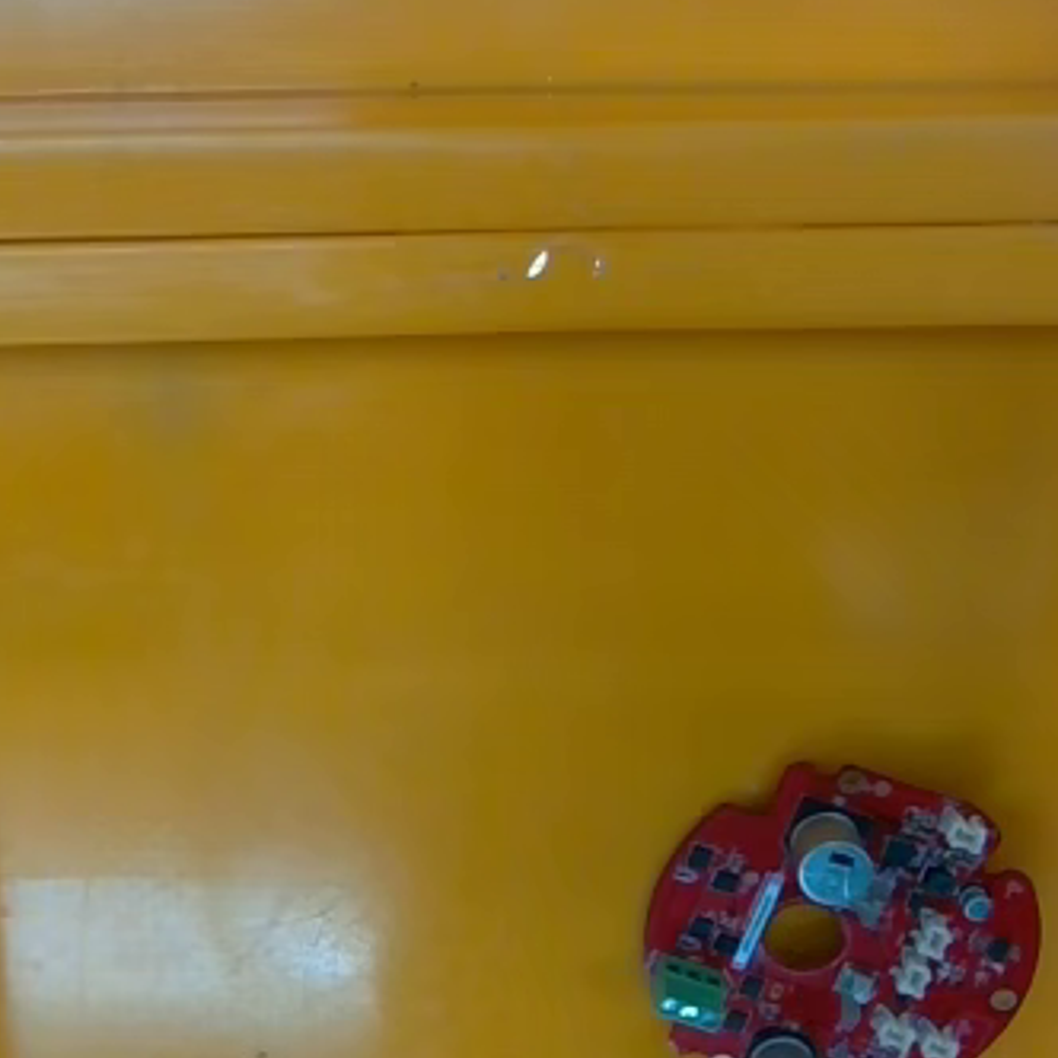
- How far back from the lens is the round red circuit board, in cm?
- The depth is 29.3 cm.
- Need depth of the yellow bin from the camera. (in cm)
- That's 25.6 cm.
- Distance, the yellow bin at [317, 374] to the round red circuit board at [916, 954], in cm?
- Just about 19.3 cm.
